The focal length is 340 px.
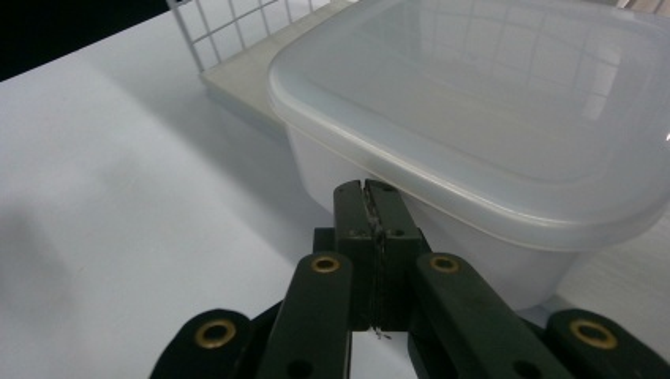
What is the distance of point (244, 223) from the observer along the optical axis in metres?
0.183

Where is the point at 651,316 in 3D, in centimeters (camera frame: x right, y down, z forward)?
(11.0, 4.4, 11.9)

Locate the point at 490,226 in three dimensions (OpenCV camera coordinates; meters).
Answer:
(0.037, 0.009, 0.081)

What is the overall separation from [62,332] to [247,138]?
13.8 cm

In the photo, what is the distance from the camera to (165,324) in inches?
6.01

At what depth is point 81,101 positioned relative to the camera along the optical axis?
0.273 meters

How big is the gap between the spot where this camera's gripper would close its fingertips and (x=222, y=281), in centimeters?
8.9

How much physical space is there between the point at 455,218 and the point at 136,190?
192 mm

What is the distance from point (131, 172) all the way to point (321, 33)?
0.491 feet

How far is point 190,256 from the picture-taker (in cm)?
17.3

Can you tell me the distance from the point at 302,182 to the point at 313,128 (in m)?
0.074

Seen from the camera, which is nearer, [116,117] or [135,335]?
[135,335]

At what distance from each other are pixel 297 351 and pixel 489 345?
0.028 meters

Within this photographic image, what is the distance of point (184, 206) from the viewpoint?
0.195m

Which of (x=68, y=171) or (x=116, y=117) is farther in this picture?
(x=116, y=117)

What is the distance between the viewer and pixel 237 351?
5.3cm

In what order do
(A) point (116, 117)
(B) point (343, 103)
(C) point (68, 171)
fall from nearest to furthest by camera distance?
(B) point (343, 103) → (C) point (68, 171) → (A) point (116, 117)

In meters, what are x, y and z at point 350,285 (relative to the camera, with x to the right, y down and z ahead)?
(0.003, 0.018, 0.064)

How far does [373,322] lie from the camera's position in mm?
82

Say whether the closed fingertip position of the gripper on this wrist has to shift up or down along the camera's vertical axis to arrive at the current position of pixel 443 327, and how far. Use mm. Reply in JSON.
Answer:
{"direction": "down", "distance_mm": 17}

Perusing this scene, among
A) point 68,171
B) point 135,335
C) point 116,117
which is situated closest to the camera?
point 135,335

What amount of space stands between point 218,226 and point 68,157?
0.135 metres

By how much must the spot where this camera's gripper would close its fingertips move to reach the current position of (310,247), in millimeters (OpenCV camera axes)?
(-21, 22, 57)

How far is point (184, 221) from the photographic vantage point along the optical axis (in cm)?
18.8

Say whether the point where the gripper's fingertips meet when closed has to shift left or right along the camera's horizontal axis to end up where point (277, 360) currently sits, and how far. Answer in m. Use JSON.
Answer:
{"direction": "left", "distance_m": 0.017}

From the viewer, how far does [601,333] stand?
0.185 ft

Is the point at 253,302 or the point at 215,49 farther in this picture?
the point at 215,49
